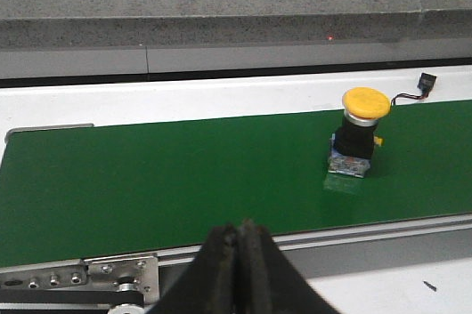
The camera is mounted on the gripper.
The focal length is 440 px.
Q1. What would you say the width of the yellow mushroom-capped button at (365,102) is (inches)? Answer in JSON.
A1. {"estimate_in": 1.4}

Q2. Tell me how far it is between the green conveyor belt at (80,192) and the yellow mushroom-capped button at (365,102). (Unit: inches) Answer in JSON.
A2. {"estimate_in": 9.5}

